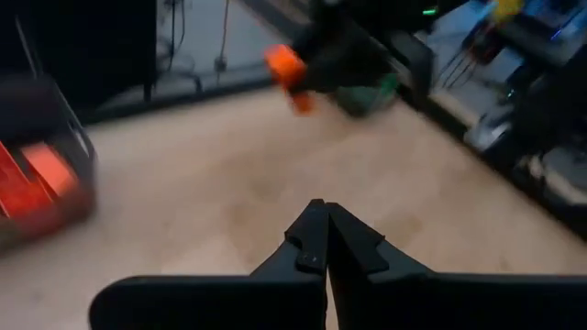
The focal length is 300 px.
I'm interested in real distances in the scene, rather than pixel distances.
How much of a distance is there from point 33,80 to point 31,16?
45.22 inches

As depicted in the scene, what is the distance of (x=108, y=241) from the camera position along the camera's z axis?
289 mm

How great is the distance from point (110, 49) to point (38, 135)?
129.4 centimetres

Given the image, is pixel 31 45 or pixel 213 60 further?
pixel 213 60

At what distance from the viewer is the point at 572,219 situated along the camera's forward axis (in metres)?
0.553

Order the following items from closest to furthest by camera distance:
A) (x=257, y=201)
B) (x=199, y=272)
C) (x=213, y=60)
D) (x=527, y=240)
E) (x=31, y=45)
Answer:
(x=199, y=272) → (x=257, y=201) → (x=527, y=240) → (x=31, y=45) → (x=213, y=60)

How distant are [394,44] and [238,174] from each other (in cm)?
24.9

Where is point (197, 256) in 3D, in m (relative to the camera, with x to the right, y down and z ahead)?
(-0.102, 0.091, 0.307)

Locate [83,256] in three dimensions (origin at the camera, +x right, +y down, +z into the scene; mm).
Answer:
(-198, 82, 273)

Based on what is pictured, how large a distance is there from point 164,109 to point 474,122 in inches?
26.30

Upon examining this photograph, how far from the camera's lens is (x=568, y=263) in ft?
1.612

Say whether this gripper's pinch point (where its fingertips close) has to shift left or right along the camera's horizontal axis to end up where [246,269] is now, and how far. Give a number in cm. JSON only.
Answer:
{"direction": "left", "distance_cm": 6.3}

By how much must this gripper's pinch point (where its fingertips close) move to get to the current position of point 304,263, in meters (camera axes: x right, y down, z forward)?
(-0.008, 0.001, -0.047)

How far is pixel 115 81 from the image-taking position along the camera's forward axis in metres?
1.480

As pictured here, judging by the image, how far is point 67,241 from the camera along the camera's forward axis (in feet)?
0.909

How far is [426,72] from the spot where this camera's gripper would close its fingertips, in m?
0.156

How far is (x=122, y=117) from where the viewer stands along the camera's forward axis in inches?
15.48

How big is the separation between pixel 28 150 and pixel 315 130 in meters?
0.375

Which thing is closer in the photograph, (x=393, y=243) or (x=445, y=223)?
(x=393, y=243)

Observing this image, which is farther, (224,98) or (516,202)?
(516,202)

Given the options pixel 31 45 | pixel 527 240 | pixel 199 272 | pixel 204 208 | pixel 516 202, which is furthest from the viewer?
pixel 31 45

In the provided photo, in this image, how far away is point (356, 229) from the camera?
0.266ft

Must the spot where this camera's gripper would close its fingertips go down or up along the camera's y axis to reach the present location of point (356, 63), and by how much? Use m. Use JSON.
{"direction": "up", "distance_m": 0.108}

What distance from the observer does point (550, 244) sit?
51.1 cm

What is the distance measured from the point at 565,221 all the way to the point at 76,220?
776 millimetres

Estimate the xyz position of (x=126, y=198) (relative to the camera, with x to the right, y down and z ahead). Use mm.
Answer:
(-187, 33, 324)

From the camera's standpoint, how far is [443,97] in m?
0.750
